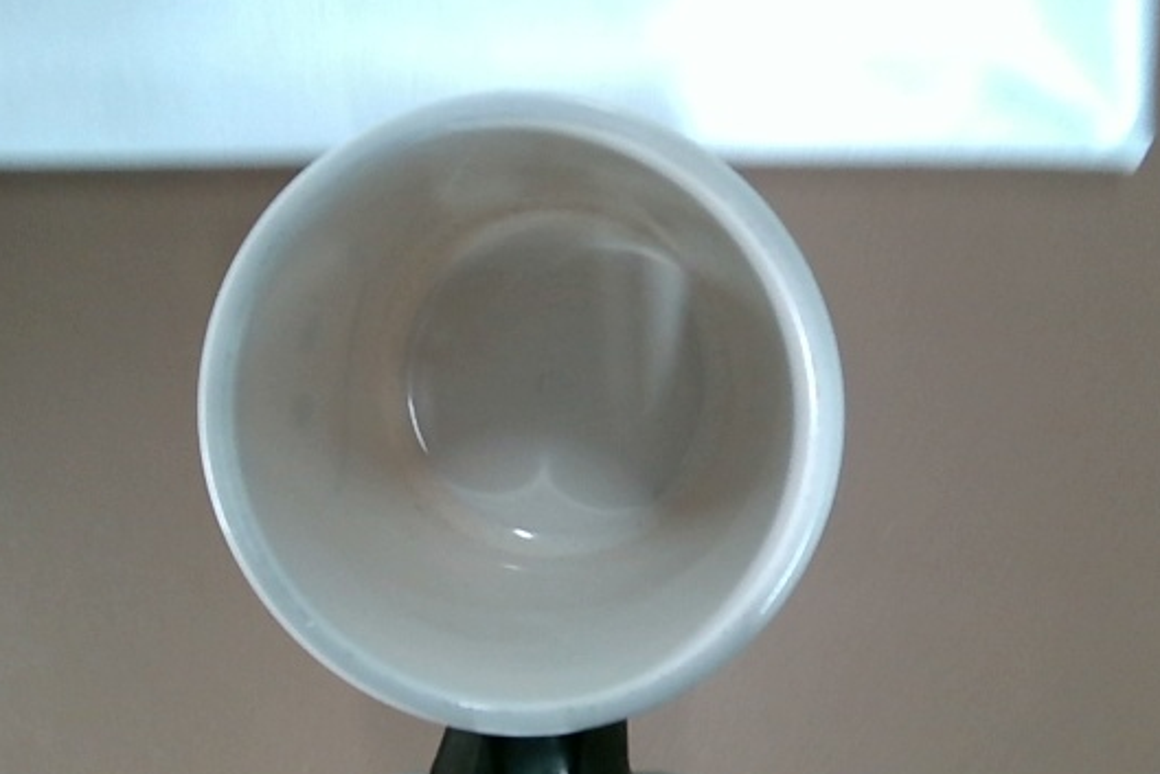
> the white mug, width
In reality, the white mug is 3.8 in wide.
> What depth would a depth sensor at the camera report for the white mug?
In camera coordinates, the white mug has a depth of 8.1 in.
